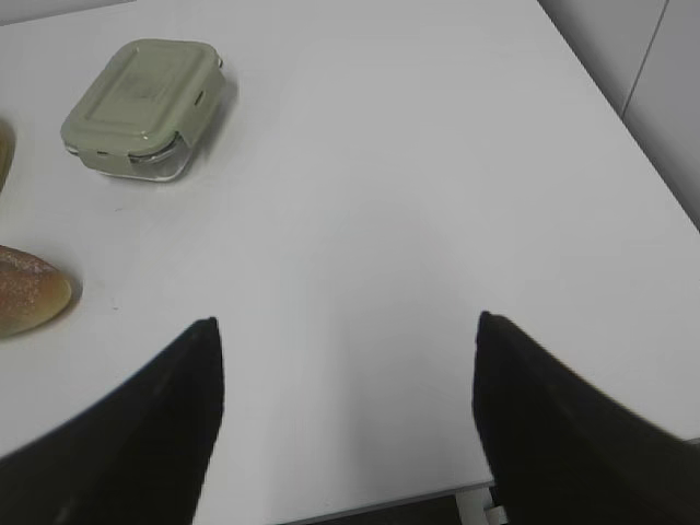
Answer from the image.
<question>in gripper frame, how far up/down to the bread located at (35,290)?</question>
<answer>Go 10.7 cm down.</answer>
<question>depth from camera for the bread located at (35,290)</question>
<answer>I'd estimate 36.5 cm.</answer>
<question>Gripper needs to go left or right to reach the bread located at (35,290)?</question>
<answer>I'm going with left.</answer>
